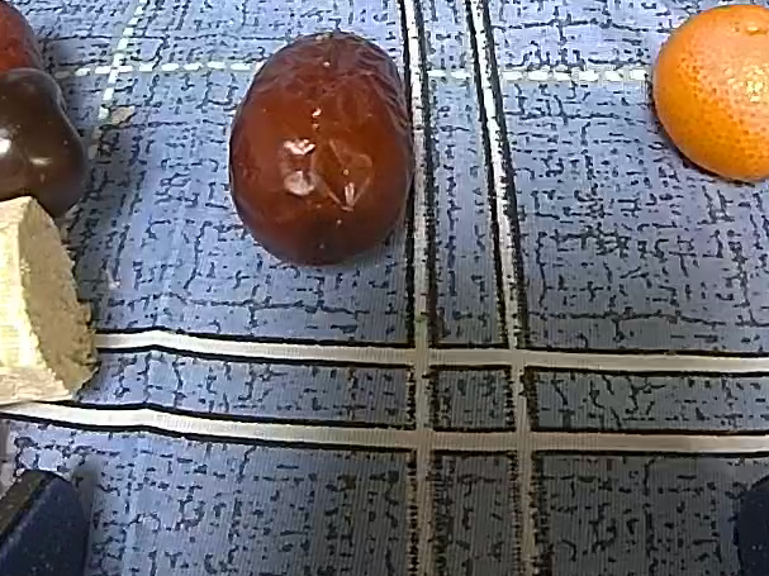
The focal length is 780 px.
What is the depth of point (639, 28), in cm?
17.7
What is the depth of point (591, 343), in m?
0.129
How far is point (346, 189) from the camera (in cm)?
12.1
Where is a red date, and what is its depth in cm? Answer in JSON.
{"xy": [322, 152], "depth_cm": 12.2}
